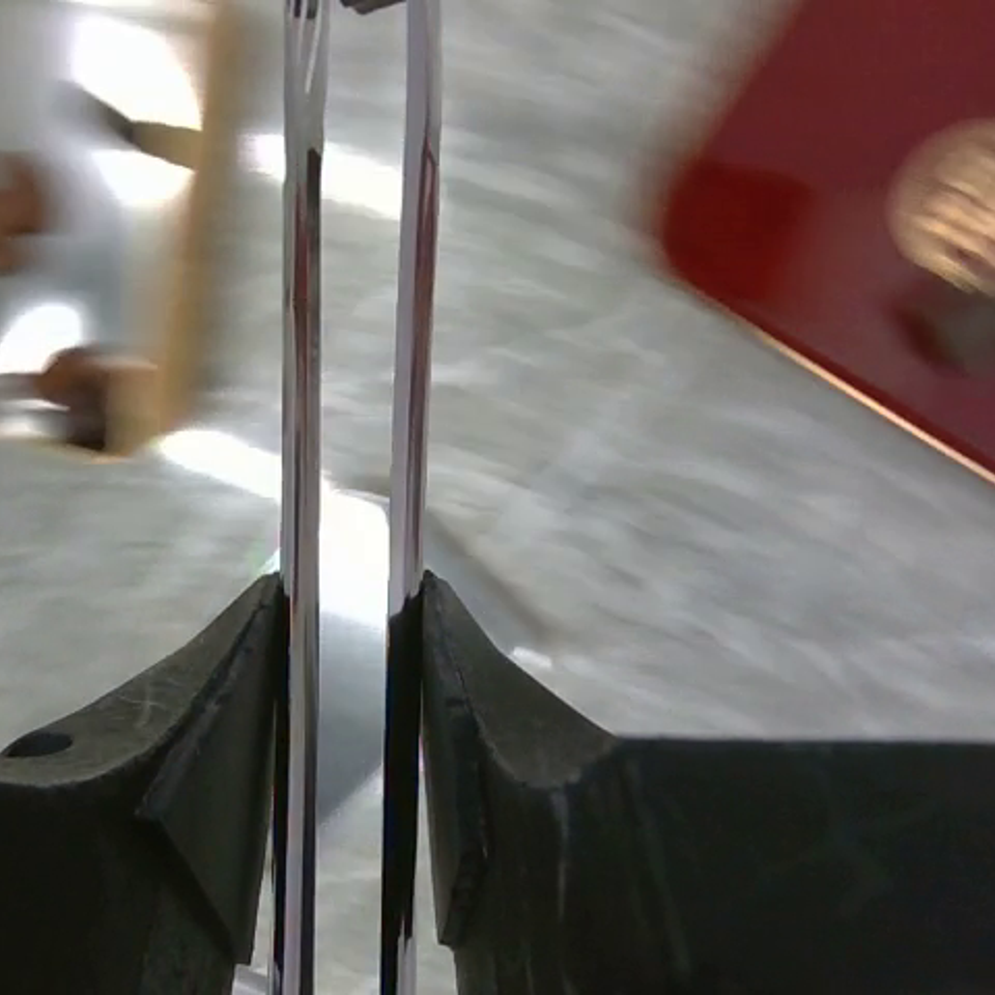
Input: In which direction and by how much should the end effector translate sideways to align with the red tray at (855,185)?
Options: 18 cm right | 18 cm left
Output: 18 cm right
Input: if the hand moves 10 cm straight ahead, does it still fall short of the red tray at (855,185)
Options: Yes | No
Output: Yes
